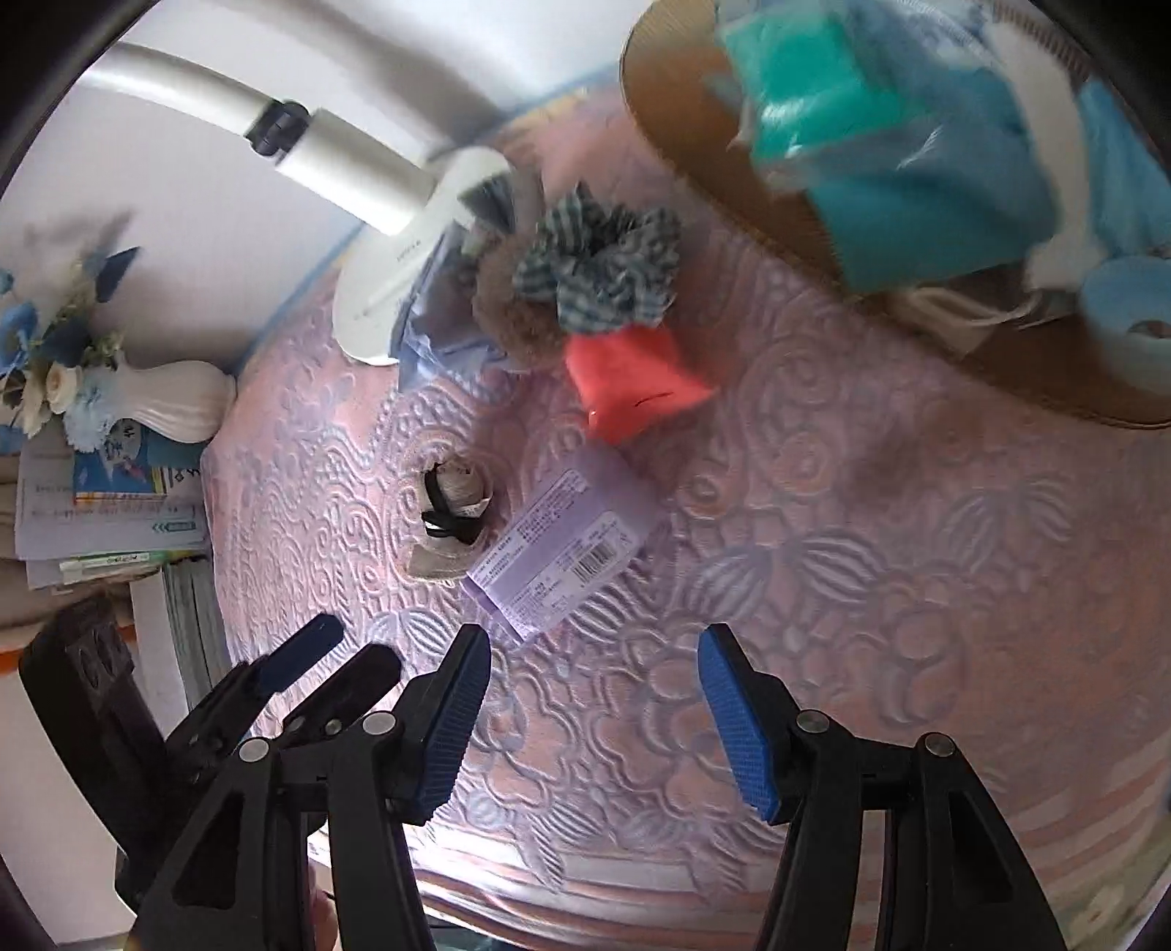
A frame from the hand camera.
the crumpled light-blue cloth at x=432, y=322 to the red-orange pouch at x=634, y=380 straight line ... 8.6 cm.
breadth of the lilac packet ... 4.1 cm.
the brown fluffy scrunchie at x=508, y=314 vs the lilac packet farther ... The lilac packet.
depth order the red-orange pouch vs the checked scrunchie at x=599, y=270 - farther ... The red-orange pouch.
